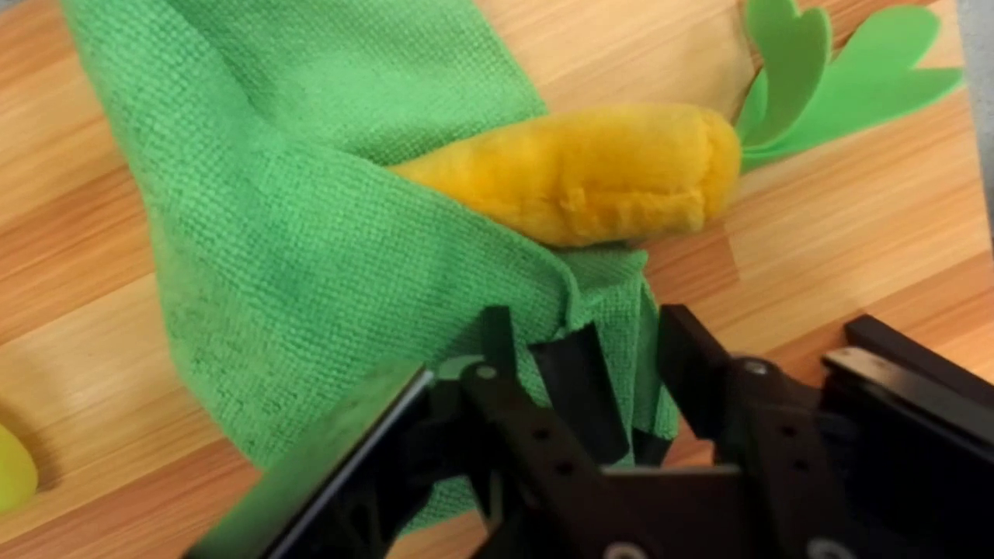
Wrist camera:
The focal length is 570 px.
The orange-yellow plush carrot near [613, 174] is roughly 0.037 m across.
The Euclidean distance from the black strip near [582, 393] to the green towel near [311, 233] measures 0.094 m.
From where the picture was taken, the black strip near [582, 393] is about 0.178 m away.
